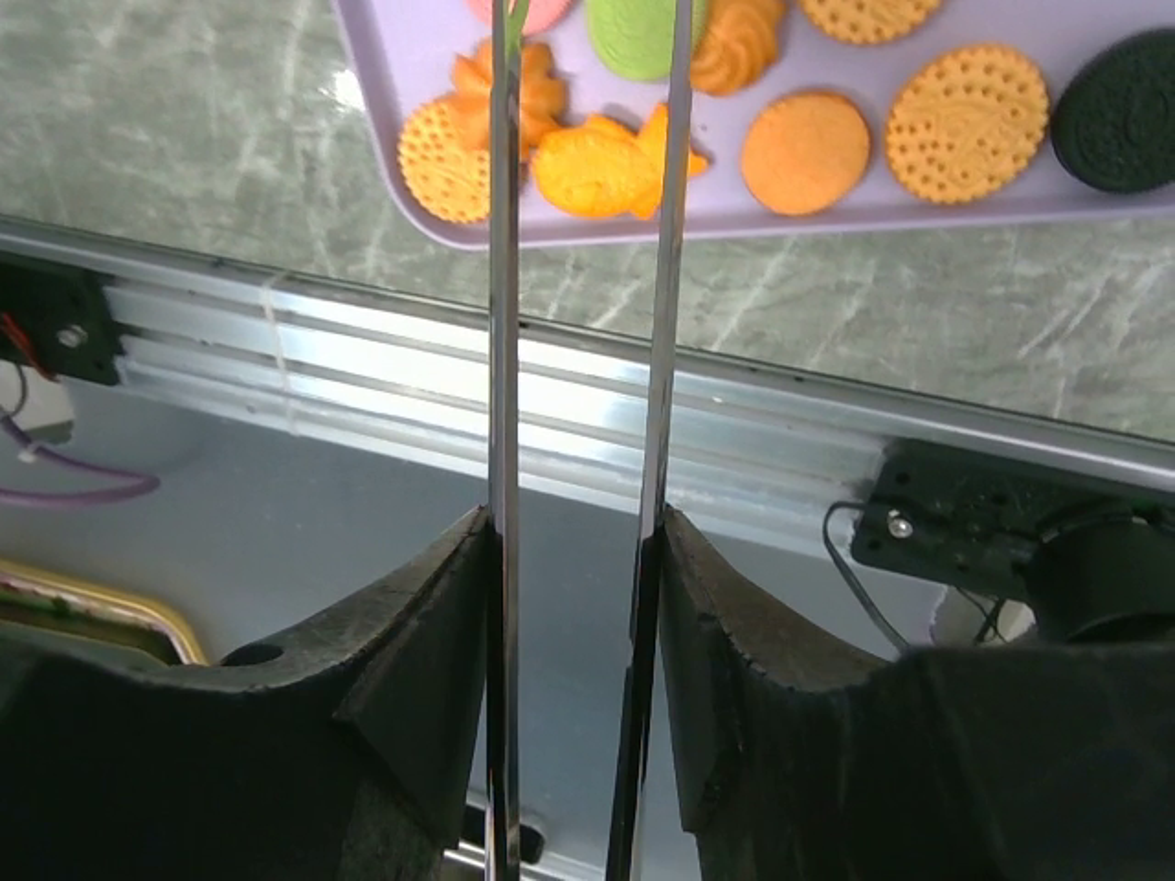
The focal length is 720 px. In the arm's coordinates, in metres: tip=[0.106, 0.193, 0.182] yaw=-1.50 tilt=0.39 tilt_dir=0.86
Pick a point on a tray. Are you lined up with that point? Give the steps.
Tray: at (401, 41)
Going straight down, the gripper lands at: (713, 244)
Offset right in the picture ≈ -0.122 m
Offset up in the picture ≈ 0.070 m
Picture right, in the arm's axes = (cos(yaw), sin(yaw)) = (cos(-1.50), sin(-1.50)) = (0.071, -0.997)
Picture up, in the arm's axes = (-sin(yaw), cos(yaw)) = (0.997, 0.071)
Move = offset right × picture right + offset up × picture up = -0.122 × (0.071, -0.997) + 0.070 × (0.997, 0.071) = (0.061, 0.127) m
Goal = tip + move = (0.106, 0.193) + (0.061, 0.127) = (0.167, 0.320) m
Length of the move = √(0.061² + 0.127²) = 0.141 m
Lined up (within 0.02 m)? 0.141 ≥ 0.02, so no
